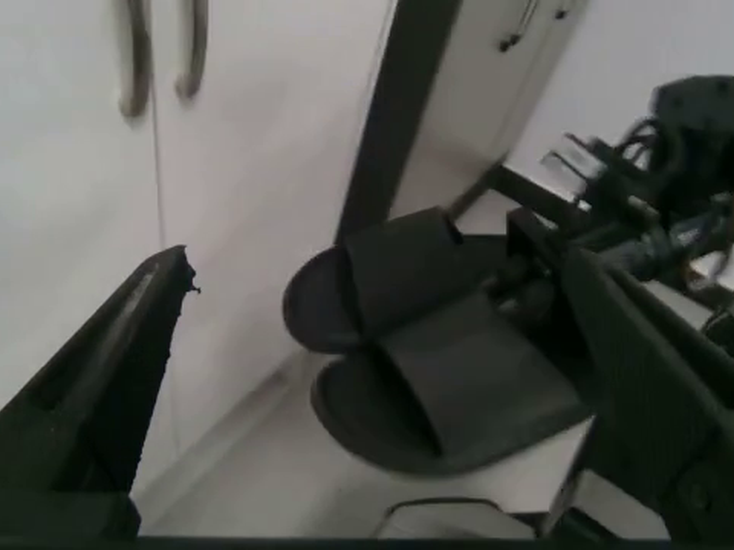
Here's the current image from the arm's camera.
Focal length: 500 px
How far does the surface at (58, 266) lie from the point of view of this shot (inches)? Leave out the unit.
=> 11.8
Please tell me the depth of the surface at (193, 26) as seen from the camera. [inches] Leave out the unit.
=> 12.7
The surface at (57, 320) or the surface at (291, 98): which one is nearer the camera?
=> surface at (57, 320)
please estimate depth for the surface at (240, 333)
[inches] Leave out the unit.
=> 20.7
